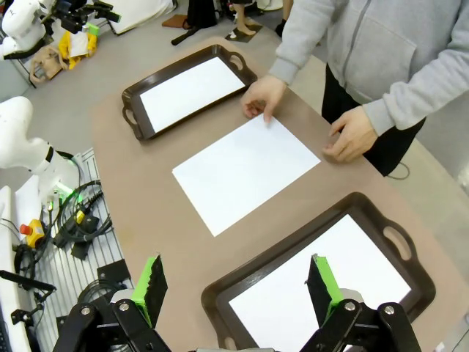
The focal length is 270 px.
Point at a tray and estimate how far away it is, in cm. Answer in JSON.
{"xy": [141, 124], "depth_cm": 75.1}
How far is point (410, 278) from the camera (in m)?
0.425
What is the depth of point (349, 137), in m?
0.513
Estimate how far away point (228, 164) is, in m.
0.633
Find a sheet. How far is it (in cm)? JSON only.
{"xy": [239, 171], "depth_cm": 61.7}
